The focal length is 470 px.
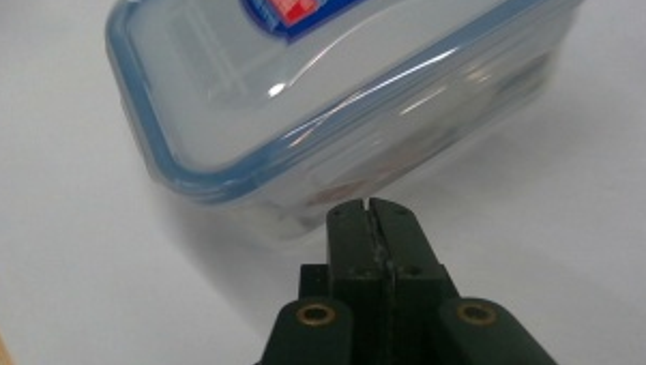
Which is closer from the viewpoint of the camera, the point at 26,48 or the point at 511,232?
the point at 511,232

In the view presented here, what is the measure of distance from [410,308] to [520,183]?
0.278 feet

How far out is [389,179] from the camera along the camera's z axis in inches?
5.80

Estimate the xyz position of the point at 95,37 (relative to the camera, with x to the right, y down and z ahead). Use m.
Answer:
(-0.113, -0.072, 0.236)

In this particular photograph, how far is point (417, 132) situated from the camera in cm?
12.6

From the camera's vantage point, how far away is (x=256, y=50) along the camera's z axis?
123mm

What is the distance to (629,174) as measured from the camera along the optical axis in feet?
0.437

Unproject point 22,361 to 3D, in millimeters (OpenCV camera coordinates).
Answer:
(-106, 63, 161)

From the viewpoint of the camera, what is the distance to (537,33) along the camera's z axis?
0.114 meters

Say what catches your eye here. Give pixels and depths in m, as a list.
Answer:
- small container [346, 74]: 0.112 m

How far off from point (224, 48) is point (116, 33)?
0.133 ft

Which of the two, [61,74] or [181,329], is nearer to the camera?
[181,329]

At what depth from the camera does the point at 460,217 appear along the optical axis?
0.463ft

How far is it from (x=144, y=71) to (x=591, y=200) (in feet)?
0.432

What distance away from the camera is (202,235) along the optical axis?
0.166 metres

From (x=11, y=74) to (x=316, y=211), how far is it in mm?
199

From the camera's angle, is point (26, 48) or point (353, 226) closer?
point (353, 226)

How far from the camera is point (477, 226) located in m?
0.139
